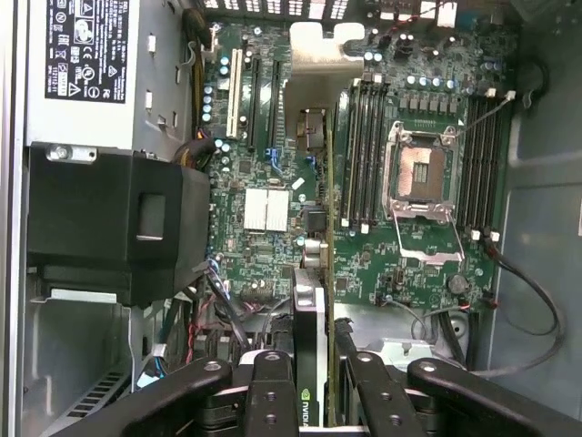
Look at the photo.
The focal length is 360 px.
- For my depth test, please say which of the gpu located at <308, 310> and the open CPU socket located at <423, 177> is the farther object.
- The farther one is the open CPU socket.
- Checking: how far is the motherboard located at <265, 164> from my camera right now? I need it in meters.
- I'd say 0.370 m.
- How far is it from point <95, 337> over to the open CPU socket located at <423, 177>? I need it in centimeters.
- My estimate is 36.1 cm.
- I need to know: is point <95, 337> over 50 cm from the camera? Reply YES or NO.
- NO
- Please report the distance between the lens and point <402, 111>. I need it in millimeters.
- Looks like 369 mm.
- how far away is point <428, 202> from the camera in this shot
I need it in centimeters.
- It's roughly 37.3 cm from the lens.
